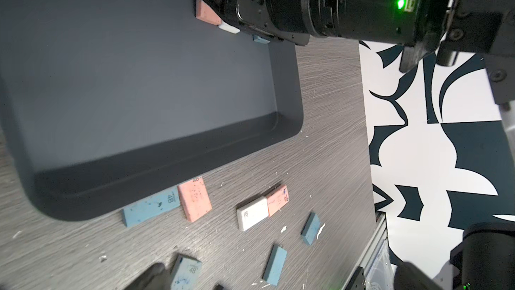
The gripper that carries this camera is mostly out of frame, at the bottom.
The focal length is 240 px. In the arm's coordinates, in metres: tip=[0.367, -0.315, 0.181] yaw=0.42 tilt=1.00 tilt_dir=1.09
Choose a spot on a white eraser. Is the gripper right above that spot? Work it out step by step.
White eraser: at (253, 212)
Where the gripper would land: (132, 221)
Gap right in the image ≈ 0.138 m
Gap up in the image ≈ -0.013 m (measured parallel to the ground, though from here the point appears above the landing spot)
Image right, in the arm's axes = (cos(yaw), sin(yaw)) = (cos(0.42), sin(0.42)) = (0.913, 0.408)
Image up, in the arm's axes = (-sin(yaw), cos(yaw)) = (-0.408, 0.913)
Move = gap right × image right + gap up × image up = 0.138 × (0.913, 0.408) + (-0.013) × (-0.408, 0.913) = (0.131, 0.044) m
Goal = tip + move = (0.367, -0.315) + (0.131, 0.044) = (0.498, -0.271) m
Distance to move = √(0.131² + 0.044²) = 0.138 m
Lined up (within 0.02 m)? 0.138 ≥ 0.02, so no
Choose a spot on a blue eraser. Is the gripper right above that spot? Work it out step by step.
Blue eraser: at (276, 261)
Where the gripper would land: (132, 221)
Gap right in the image ≈ 0.188 m
Gap up in the image ≈ -0.084 m
Image right, in the arm's axes = (cos(yaw), sin(yaw)) = (cos(0.42), sin(0.42)) = (0.913, 0.408)
Image up, in the arm's axes = (-sin(yaw), cos(yaw)) = (-0.408, 0.913)
Move = gap right × image right + gap up × image up = 0.188 × (0.913, 0.408) + (-0.084) × (-0.408, 0.913) = (0.206, 0.000) m
Goal = tip + move = (0.367, -0.315) + (0.206, 0.000) = (0.573, -0.315) m
Distance to move = √(0.206² + 0.000²) = 0.206 m
Lined up (within 0.02 m)? 0.206 ≥ 0.02, so no
